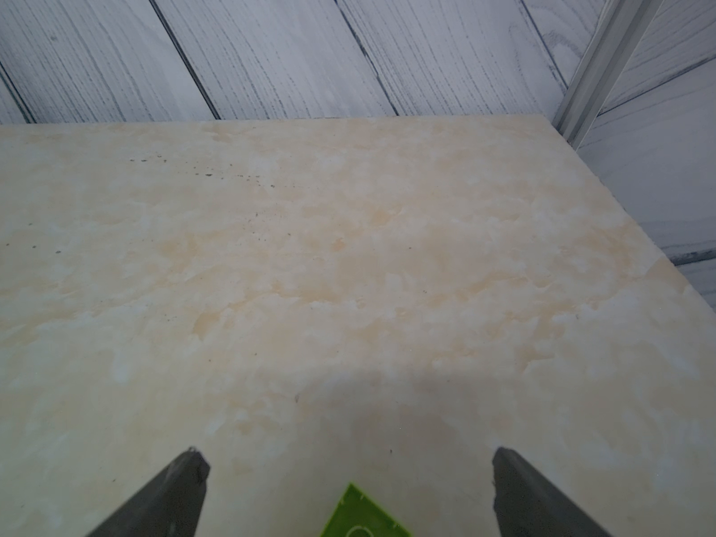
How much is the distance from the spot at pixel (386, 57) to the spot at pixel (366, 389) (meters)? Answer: Around 0.34 meters
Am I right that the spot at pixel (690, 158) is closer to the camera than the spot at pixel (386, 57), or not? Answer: Yes
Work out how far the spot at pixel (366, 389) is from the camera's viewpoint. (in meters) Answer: Around 0.17 meters
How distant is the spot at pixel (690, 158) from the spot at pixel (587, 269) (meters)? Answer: Around 0.16 meters
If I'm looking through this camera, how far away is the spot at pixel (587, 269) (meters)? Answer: Around 0.24 meters
